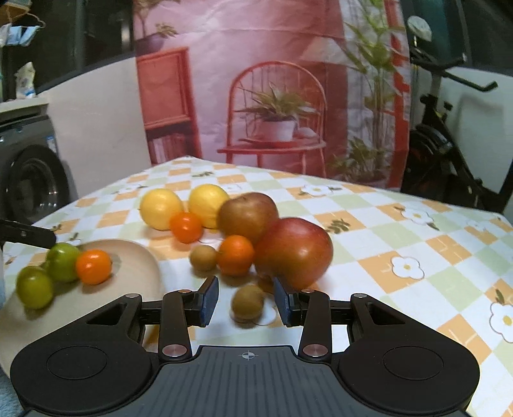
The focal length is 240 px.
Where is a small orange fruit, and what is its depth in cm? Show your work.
Position in the image: (236, 252)
Edges: (233, 276), (238, 235)
Size in pixels = √((238 − 233)² + (276 − 235)²) = 41 px
Physical size ≈ 3.7 cm
Depth = focal length × physical size ÷ size in pixels = 240 × 3.7 ÷ 41 = 21.7 cm
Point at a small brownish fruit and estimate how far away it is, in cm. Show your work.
Position in the image: (248, 299)
Edges: (231, 302), (263, 302)
Size in pixels = 263 − 231 = 32 px
Physical size ≈ 2.4 cm
Depth = focal length × physical size ÷ size in pixels = 240 × 2.4 ÷ 32 = 18.0 cm
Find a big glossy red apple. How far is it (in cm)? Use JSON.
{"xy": [294, 249], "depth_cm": 17.5}
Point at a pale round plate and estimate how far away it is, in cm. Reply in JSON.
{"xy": [136, 272], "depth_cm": 22.4}
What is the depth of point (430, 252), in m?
0.219
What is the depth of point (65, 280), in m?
0.199
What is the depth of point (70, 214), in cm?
39.7
